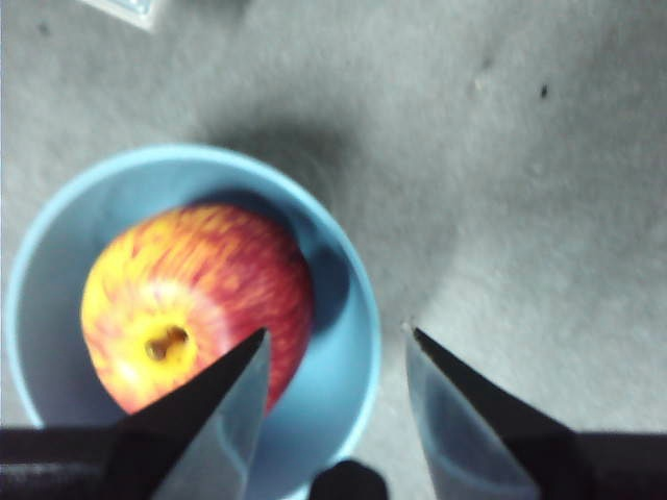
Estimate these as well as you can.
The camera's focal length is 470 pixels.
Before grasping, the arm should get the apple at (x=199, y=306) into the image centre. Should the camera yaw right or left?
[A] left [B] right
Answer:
[A] left
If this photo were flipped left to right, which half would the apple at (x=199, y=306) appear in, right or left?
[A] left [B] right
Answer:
[B] right
